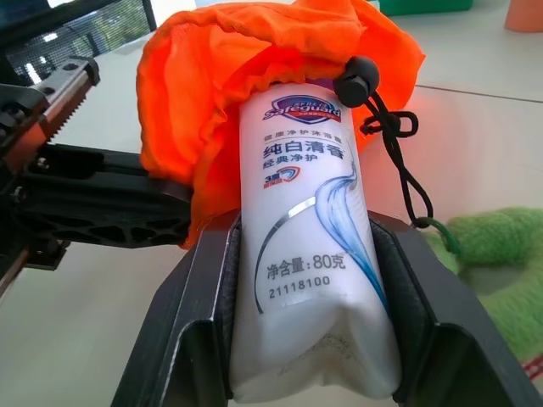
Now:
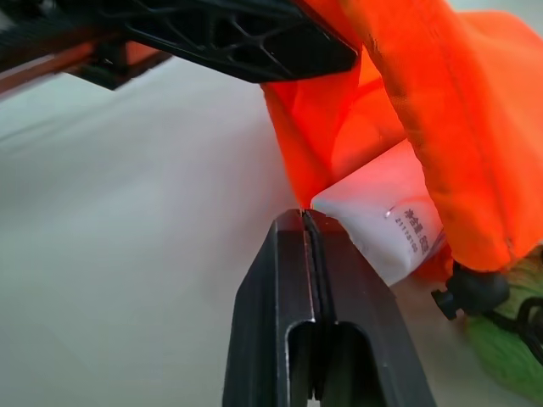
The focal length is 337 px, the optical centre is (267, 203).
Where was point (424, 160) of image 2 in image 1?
moved
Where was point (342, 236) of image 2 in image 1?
on the gripper
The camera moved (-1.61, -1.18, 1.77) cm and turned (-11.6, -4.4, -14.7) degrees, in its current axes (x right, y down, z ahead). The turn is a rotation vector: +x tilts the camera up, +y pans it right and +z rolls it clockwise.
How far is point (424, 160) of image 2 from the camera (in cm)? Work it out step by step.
Match in image 1: it moved, so can't triangulate
Depth ≈ 8.1 cm
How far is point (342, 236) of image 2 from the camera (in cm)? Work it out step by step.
Match in image 1: it moves with the camera, so can't triangulate
Depth ≈ 7.5 cm
